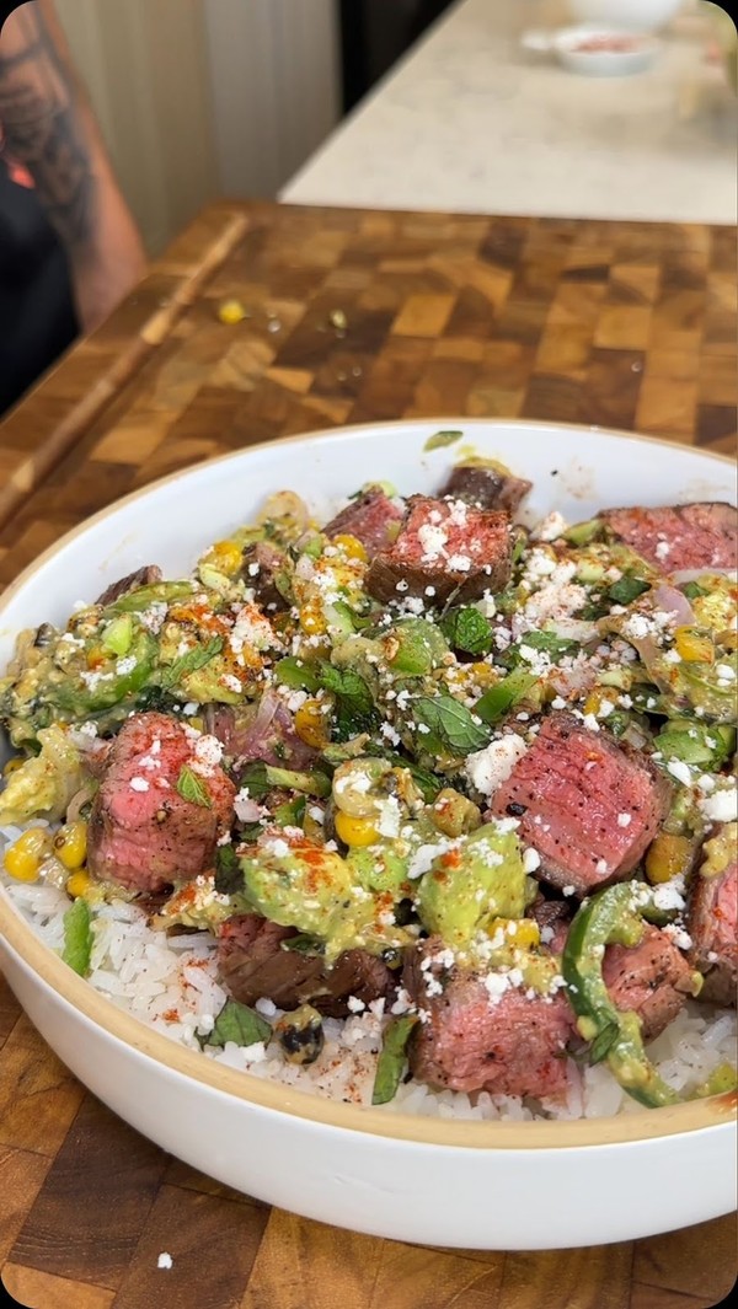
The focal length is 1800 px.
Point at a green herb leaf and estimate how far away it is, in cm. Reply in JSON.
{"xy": [392, 1058], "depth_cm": 43.2}
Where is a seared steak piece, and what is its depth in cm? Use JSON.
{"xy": [583, 804], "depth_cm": 45.4}
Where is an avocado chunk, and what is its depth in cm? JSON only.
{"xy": [315, 895], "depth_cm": 43.6}
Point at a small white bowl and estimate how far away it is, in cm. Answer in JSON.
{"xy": [597, 48], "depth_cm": 119.6}
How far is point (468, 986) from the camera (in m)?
0.426
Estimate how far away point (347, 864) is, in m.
0.444
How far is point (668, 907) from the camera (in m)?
0.453
